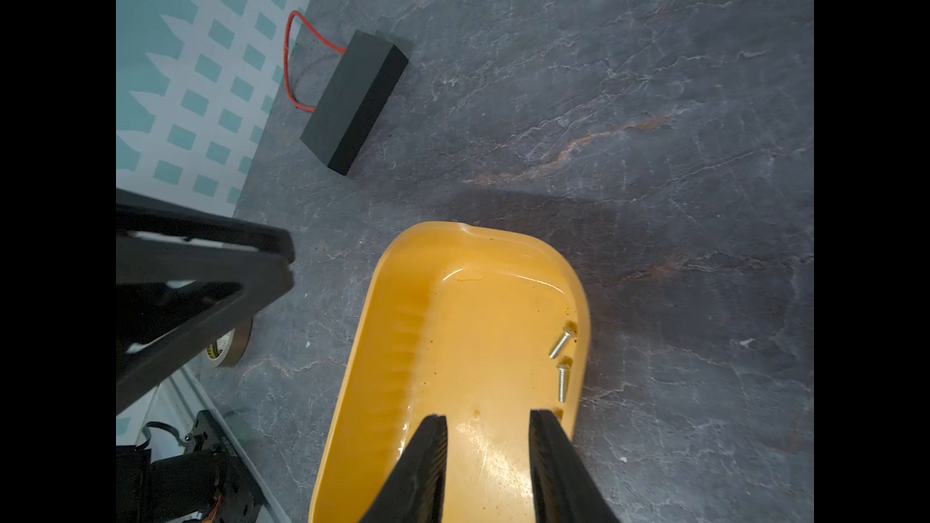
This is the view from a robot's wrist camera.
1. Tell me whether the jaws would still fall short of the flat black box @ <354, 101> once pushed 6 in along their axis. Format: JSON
{"value": true}
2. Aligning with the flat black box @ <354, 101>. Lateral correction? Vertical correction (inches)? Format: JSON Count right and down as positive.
{"right_in": -6.7, "down_in": -3.5}
